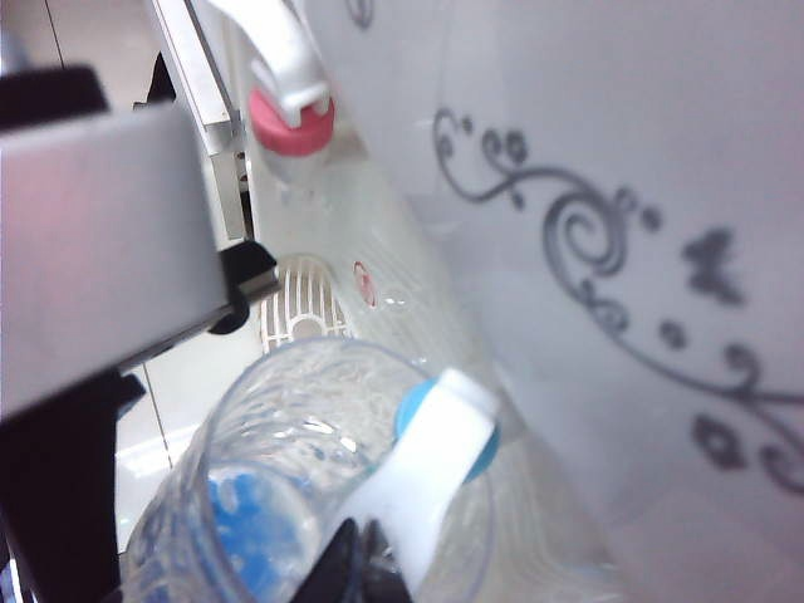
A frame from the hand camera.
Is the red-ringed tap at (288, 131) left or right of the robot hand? Hmm, left.
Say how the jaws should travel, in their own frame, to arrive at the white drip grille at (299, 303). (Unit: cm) It's 6.5 cm to the left, 10.9 cm down and 24.3 cm forward.
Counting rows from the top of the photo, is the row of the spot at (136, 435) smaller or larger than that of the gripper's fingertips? The row number is smaller for the spot at (136, 435).
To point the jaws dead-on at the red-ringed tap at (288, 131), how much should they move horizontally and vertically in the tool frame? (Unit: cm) To line the gripper up with the red-ringed tap at (288, 131) in its own frame, it should move 2.8 cm to the left and 3.7 cm up.
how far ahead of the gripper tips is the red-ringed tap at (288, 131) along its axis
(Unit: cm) The red-ringed tap at (288, 131) is 10.4 cm ahead.
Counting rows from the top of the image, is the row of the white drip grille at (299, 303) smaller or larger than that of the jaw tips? The row number is smaller for the white drip grille at (299, 303).
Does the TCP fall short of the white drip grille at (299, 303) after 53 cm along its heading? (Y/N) N
